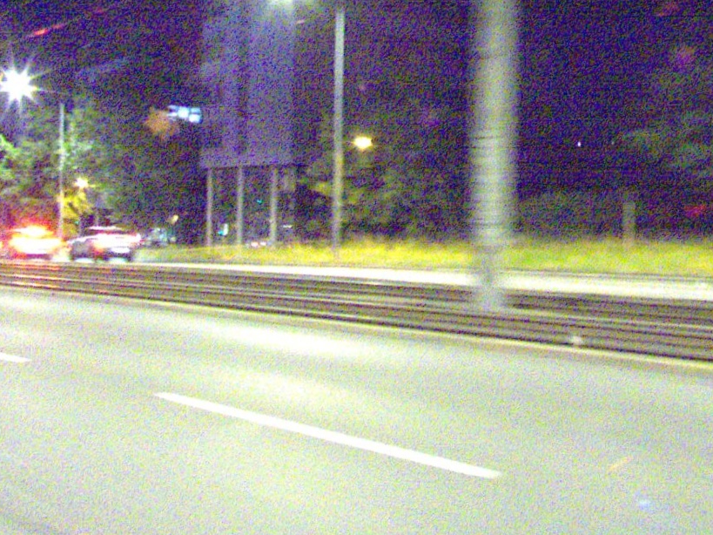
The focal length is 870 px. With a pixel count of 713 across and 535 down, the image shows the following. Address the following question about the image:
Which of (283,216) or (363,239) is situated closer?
(363,239)

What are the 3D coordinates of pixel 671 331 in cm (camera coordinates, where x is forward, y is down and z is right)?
(998, 73, 371)

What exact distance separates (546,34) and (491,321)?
67.6 meters

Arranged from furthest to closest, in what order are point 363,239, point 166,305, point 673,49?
point 363,239, point 673,49, point 166,305

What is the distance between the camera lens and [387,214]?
4560 centimetres

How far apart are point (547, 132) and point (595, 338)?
2653 inches

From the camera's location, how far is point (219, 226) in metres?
71.0

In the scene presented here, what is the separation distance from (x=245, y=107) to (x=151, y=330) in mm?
57046

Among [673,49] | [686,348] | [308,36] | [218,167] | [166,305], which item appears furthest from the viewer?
[218,167]

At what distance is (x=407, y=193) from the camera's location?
43.9 m

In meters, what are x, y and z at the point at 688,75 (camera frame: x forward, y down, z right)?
(31.24, -6.98, 12.49)

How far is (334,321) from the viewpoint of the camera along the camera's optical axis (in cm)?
1207

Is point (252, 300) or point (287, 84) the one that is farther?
point (287, 84)

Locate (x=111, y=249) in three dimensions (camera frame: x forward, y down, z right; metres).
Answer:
(40.29, -0.85, -10.86)

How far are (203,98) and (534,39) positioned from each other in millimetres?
28768

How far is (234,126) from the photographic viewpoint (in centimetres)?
6665

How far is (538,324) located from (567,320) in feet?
3.21

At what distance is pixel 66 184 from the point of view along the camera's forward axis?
64.2 metres

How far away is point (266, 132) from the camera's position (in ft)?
206

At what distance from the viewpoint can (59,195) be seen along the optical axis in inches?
2439

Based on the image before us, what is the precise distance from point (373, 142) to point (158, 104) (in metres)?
14.2

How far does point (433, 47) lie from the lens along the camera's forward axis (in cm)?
6706
